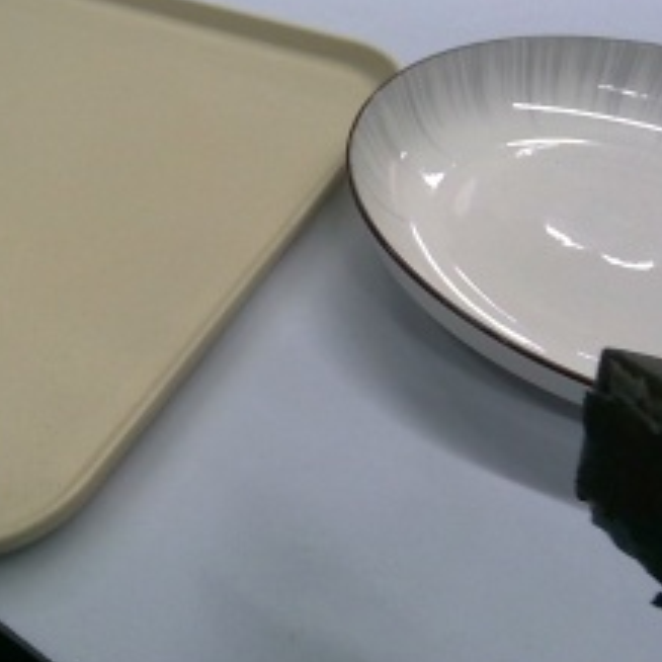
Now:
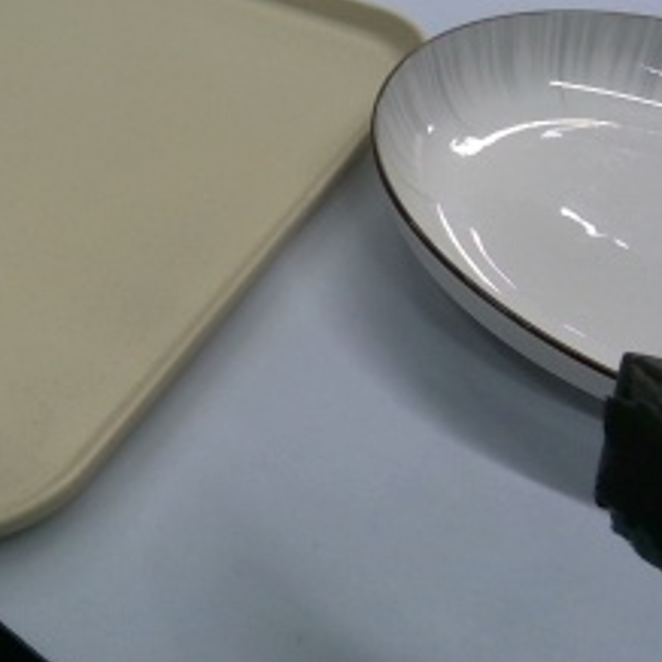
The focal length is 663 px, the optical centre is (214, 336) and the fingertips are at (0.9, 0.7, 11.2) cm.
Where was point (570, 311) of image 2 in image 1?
[547, 321]
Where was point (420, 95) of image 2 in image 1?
[394, 122]
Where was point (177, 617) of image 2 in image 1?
[178, 621]
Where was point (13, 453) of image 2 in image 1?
[19, 472]
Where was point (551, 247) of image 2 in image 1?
[526, 260]
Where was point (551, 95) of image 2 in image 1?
[521, 117]
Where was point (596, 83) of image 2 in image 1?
[564, 103]
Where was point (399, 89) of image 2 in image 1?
[373, 118]
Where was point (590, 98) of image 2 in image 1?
[559, 118]
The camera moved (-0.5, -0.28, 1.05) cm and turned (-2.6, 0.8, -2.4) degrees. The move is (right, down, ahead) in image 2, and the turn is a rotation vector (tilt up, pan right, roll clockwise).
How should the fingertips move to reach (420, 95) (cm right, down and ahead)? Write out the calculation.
Same point in image 1: (394, 122)
Lens distortion: small
Without the rotation = (394, 122) rotated by (2.6, -0.8, 2.4) degrees = (396, 97)
Parallax in x = 396 − 420 = -24 px
Pixels from centre = 396 − 214 = 182 px
Depth = (focal length × move right − pixels from centre × move ahead) / parallax = (663 × (-0.5) − 182 × 1.05) / (-24) = (-331.5 − 191.1) / (-24) = -522.6 / (-24) = 21.8 cm
Right of the camera = (x − centre x) × depth / focal length = (420 − 214) × 21.8 / 663 = 6.8 cm
Down from the camera = (y − centre y) × depth / focal length = (95 − 336) × 21.8 / 663 = -7.9 cm
Offset = (right, down, depth) − fingertips = (6.8, -7.9, 21.8) − (0.9, 0.7, 11.2) = (5.9, -8.6, 10.6) cm
Between the fingers? no
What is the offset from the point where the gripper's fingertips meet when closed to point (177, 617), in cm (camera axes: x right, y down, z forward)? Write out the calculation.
Same point in image 1: (178, 621)
Lens distortion: small
Without the rotation = (178, 621) rotated by (2.6, -0.8, 2.4) degrees = (158, 584)
Parallax in y = 584 − 617 = -33 px
Pixels from centre = 584 − 336 = 248 px
Depth = (focal length × move down − pixels from centre × move ahead) / parallax = (663 × (-0.28) − 248 × 1.05) / (-33) = (-185.64 − 260.4) / (-33) = -446.04 / (-33) = 13.5 cm
Right of the camera = (x − centre x) × depth / focal length = (177 − 214) × 13.5 / 663 = -0.8 cm
Down from the camera = (y − centre y) × depth / focal length = (617 − 336) × 13.5 / 663 = 5.7 cm
Offset = (right, down, depth) − fingertips = (-0.8, 5.7, 13.5) − (0.9, 0.7, 11.2) = (-1.7, 5.0, 2.3) cm
Between the fingers? no
